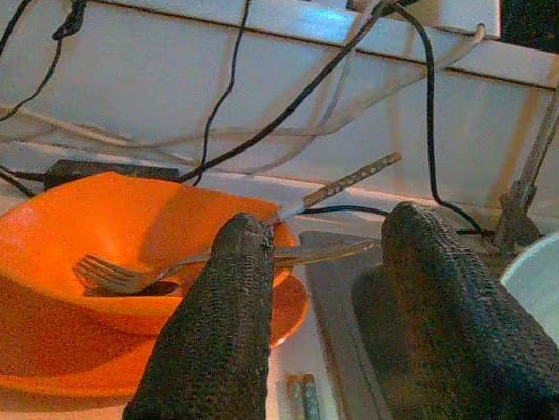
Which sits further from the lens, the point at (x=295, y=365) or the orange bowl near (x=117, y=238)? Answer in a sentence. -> Depth comparison of the orange bowl near (x=117, y=238) and the point at (x=295, y=365): the farther is the orange bowl near (x=117, y=238).
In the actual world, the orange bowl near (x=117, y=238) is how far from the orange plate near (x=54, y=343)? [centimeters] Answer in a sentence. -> Measured point to point, the orange bowl near (x=117, y=238) and the orange plate near (x=54, y=343) are 10.8 cm apart.
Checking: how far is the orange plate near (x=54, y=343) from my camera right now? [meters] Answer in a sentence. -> From the viewpoint of this photo, the orange plate near (x=54, y=343) is 0.255 m away.
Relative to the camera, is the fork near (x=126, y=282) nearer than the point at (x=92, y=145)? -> yes
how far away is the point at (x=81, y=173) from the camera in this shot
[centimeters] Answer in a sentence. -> From the lens, the point at (x=81, y=173) is about 45.7 cm away.
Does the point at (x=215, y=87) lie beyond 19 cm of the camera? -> yes
